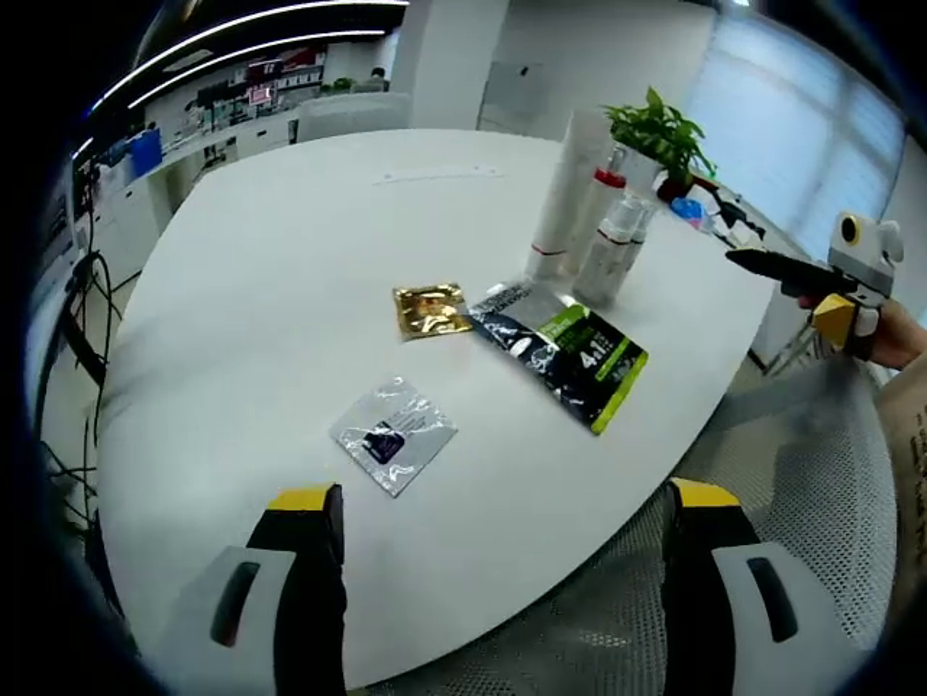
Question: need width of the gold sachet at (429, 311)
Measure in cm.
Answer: 6.0cm.

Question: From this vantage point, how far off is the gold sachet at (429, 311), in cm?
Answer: 26.0cm.

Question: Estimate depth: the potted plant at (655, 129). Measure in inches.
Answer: 26.8in.

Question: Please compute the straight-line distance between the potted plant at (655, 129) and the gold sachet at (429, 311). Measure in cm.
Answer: 99.1cm.

